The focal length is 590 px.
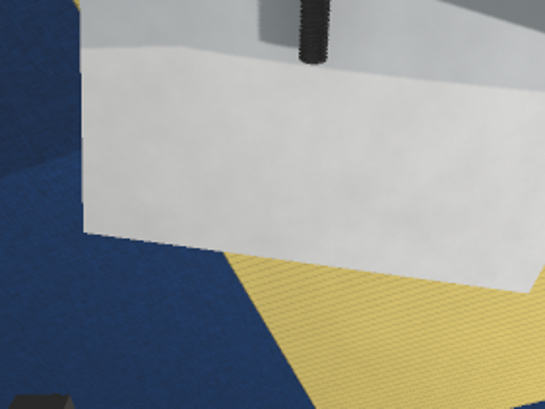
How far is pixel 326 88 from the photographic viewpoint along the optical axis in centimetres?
42.6

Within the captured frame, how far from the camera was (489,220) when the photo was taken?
0.489 meters

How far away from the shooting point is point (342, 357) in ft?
1.948

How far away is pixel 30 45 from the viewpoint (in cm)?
117.7

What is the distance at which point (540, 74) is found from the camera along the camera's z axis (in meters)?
0.413

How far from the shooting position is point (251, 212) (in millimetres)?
492

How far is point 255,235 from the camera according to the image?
1.661 ft

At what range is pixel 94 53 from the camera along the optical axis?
0.419 metres
